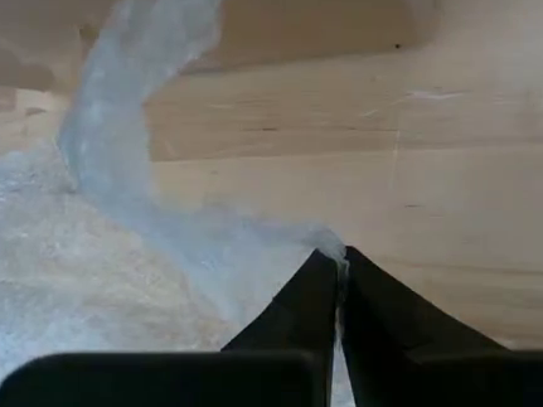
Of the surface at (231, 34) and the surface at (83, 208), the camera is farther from the surface at (83, 208).
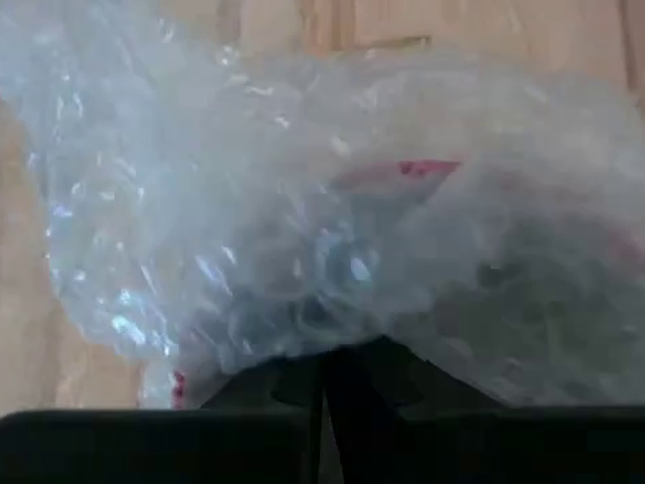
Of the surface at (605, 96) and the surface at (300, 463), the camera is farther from the surface at (605, 96).
